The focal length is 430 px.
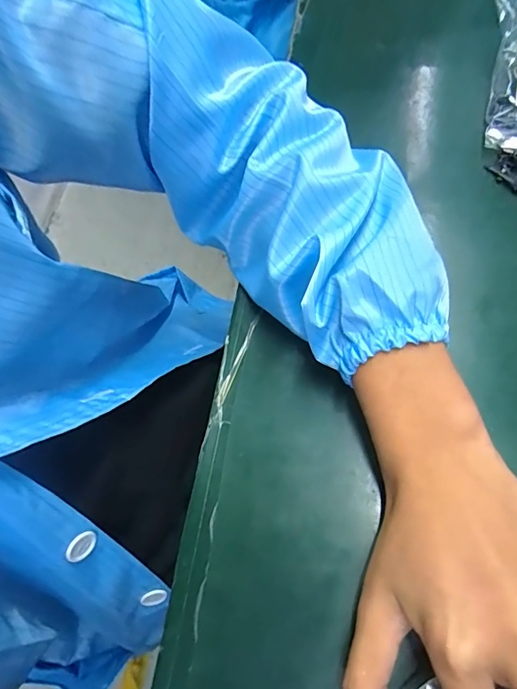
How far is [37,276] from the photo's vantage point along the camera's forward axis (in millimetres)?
233

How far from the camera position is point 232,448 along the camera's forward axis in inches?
9.93

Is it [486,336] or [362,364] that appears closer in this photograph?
[362,364]

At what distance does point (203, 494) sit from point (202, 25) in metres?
0.24

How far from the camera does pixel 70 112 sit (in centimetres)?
21.9

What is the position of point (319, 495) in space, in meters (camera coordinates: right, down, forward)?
(0.036, 0.086, 0.230)

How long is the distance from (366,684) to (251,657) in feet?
0.21

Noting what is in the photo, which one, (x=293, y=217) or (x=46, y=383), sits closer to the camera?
(x=293, y=217)

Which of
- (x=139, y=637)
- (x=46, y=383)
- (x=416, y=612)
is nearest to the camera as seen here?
(x=416, y=612)

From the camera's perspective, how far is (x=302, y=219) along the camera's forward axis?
0.23 metres

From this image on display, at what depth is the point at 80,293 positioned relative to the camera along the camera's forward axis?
0.27 metres

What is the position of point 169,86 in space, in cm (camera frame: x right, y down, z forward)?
(-3.8, -11.9, 22.6)

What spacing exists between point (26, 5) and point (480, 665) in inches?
12.06

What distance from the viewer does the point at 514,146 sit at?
30.2 cm

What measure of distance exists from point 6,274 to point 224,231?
11.4cm

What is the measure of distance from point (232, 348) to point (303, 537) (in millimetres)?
124

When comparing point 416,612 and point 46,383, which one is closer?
point 416,612

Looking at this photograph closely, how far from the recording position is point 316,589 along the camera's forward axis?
0.21 metres

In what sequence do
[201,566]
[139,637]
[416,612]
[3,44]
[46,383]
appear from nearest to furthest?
[416,612]
[3,44]
[201,566]
[46,383]
[139,637]

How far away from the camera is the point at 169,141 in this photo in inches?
9.62

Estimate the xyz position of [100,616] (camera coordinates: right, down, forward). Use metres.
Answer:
(-0.117, 0.209, 0.329)

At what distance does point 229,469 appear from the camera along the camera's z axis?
246mm

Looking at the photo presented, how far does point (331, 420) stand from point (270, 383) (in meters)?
0.05
